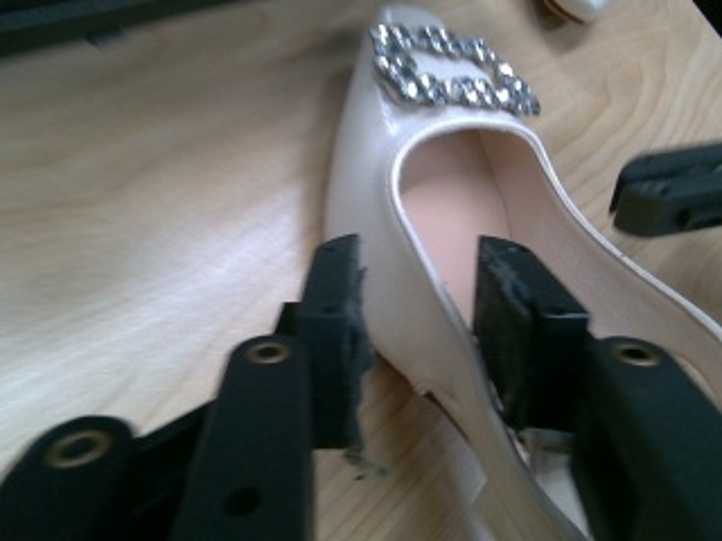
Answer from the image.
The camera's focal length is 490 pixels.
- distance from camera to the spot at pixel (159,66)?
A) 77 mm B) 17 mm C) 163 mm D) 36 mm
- C
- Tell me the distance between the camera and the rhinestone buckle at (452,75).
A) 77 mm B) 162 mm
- B
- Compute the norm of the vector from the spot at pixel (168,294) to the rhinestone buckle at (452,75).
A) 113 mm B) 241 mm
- A
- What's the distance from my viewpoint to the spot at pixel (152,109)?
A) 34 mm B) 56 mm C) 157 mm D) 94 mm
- C
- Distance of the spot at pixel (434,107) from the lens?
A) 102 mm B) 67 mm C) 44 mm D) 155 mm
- D
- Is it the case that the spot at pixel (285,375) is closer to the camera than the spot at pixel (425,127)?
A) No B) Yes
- B
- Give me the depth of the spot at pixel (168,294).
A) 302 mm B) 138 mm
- B
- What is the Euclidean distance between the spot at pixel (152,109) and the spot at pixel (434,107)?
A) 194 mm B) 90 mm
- B
